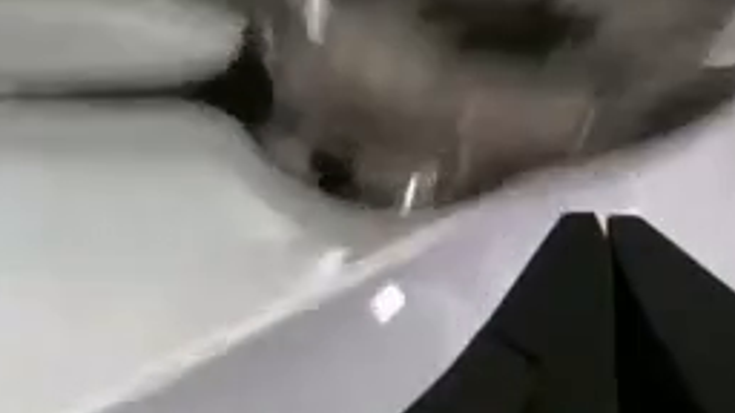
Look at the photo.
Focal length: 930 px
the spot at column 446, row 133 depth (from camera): 13.7 cm
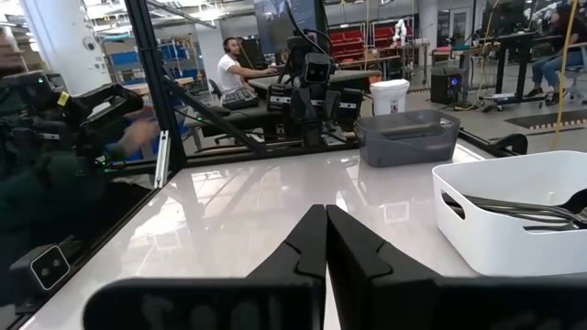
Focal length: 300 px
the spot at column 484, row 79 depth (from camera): 421.2 cm
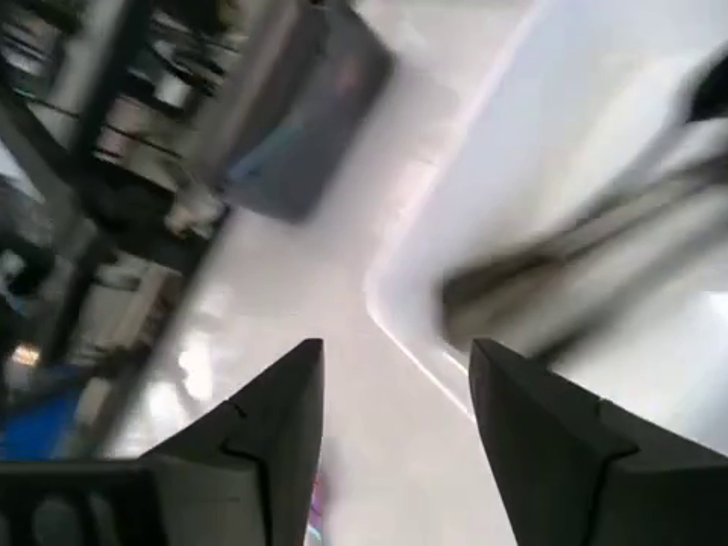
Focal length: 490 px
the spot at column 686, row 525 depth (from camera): 4.8 cm
